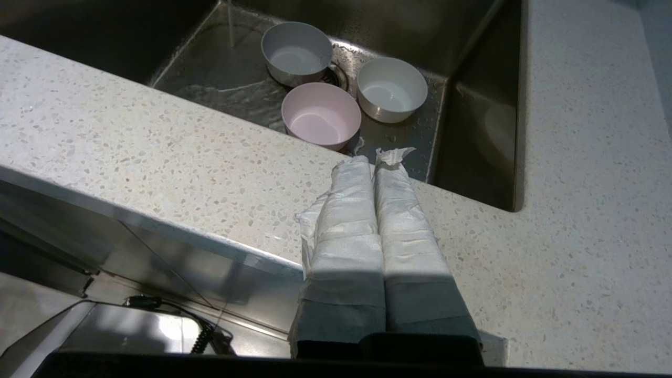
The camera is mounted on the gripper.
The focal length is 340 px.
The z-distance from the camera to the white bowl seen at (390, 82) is sixty-one centimetres.
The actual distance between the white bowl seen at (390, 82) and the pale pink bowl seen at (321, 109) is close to fifteen centimetres.
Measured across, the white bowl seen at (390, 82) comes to twelve centimetres.
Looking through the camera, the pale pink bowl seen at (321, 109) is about fifty-six centimetres away.
